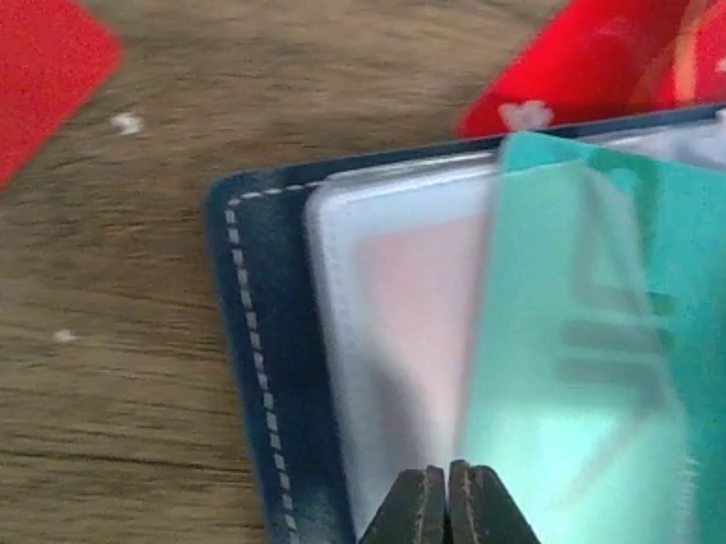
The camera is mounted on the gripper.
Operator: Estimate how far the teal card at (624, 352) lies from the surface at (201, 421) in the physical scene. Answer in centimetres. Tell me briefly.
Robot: Looks like 6 centimeters.
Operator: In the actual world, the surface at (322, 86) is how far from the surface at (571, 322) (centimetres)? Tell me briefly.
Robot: About 5 centimeters, straight-line.
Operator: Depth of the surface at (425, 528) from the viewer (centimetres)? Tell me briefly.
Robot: 8 centimeters or so.
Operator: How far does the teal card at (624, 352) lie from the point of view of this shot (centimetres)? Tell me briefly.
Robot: Depth: 11 centimeters.
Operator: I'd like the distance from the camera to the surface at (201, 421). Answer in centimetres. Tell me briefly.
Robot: It's roughly 11 centimeters from the lens.
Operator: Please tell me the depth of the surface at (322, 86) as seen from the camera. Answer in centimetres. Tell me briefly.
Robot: Estimated at 11 centimeters.
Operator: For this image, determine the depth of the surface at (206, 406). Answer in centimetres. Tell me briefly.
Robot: Approximately 11 centimeters.
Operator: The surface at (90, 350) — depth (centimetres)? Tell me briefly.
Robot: Close to 10 centimeters.
